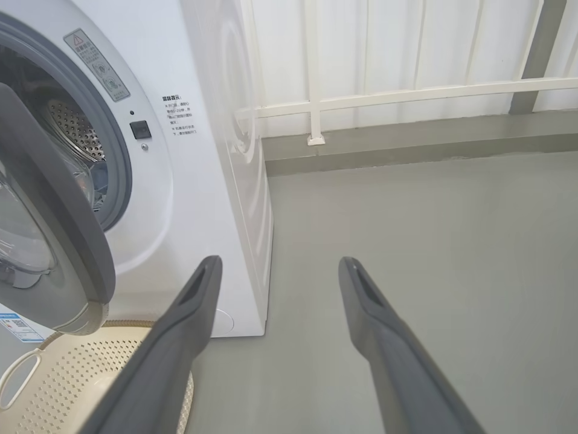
line length the white railing near column 398, row 93 to pixel column 385, row 61 (cm) ... 13
direct distance pixel column 522, row 169–pixel column 292, row 29 (cm) ... 99
camera range to pixel column 141, row 214 (cm) ... 45
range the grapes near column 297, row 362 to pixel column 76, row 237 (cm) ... Not found.
